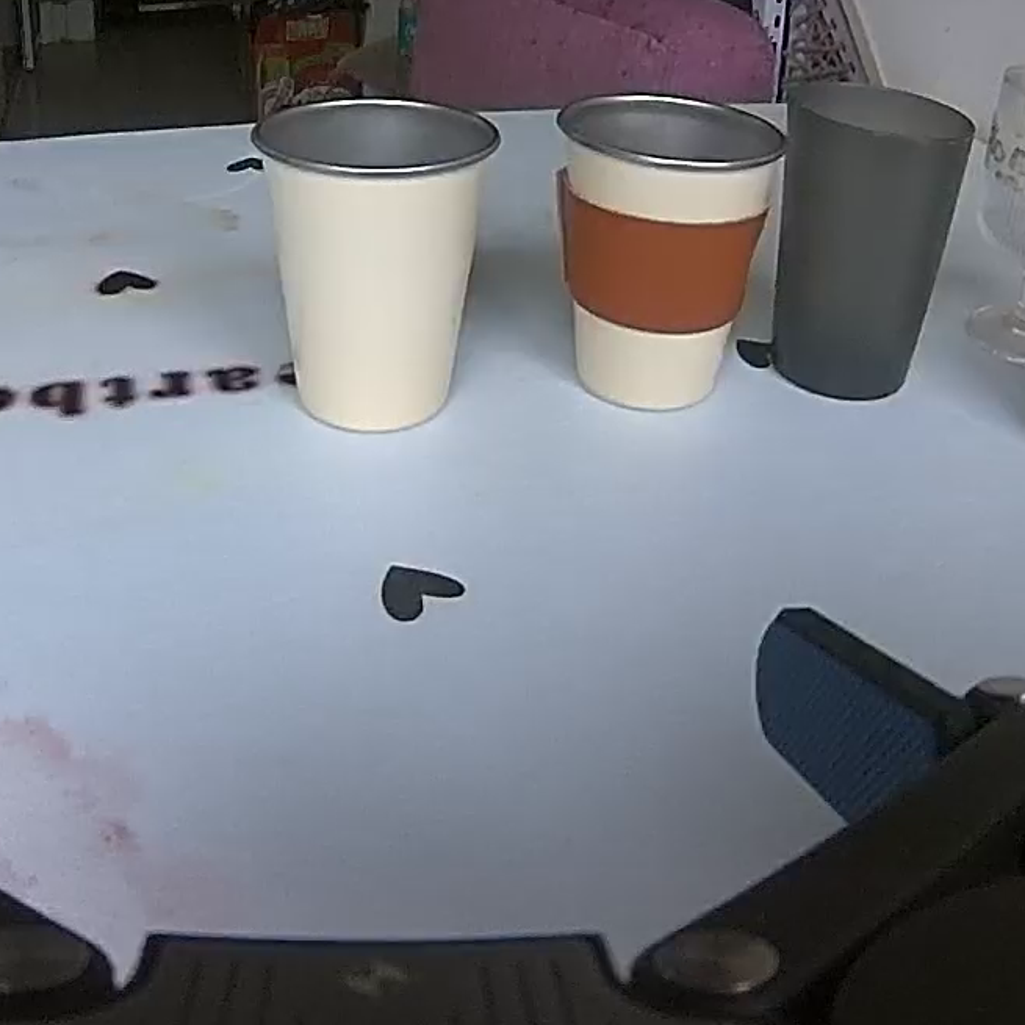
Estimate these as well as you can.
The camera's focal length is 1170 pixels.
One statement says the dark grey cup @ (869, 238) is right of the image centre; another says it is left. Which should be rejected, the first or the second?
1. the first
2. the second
2
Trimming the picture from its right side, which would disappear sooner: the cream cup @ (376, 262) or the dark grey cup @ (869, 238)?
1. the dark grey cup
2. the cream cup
1
